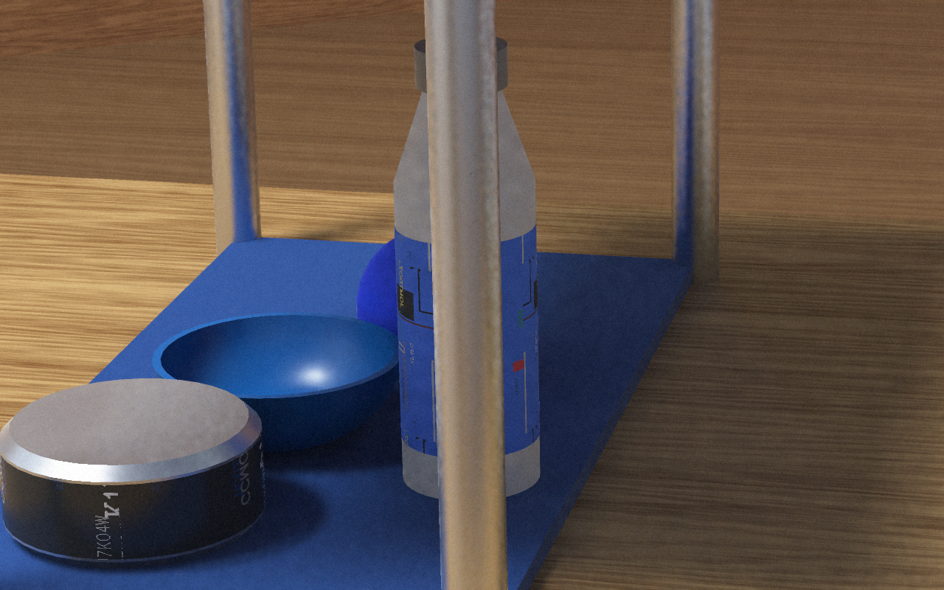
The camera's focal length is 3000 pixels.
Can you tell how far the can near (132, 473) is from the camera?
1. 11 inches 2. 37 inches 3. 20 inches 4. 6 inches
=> 2
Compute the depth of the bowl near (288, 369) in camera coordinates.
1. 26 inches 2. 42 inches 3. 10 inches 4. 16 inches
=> 2
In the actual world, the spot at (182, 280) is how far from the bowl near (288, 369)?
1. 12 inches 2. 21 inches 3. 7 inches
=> 3
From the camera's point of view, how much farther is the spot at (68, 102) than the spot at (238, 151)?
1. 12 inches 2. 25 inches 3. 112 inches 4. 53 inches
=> 3
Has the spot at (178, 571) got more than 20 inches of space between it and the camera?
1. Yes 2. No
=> 1
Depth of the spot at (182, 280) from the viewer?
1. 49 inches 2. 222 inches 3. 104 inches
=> 1
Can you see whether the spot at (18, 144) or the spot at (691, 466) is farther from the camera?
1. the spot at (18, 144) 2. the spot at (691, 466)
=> 1
